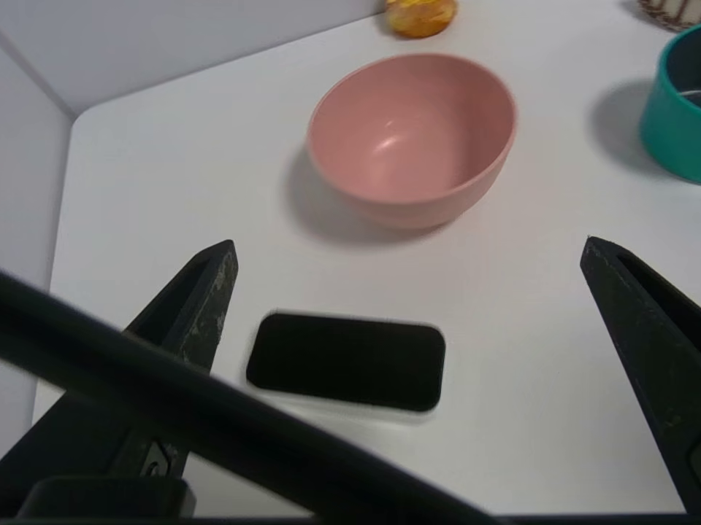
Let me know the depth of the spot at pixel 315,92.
48 centimeters.

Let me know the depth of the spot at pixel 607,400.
28 centimeters.

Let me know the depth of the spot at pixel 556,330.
30 centimeters.

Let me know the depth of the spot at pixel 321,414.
31 centimeters.

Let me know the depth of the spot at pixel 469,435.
28 centimeters.

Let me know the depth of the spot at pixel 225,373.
34 centimeters.

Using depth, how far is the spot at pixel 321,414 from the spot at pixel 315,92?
32 centimeters.

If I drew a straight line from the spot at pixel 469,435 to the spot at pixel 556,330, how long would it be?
9 centimeters.

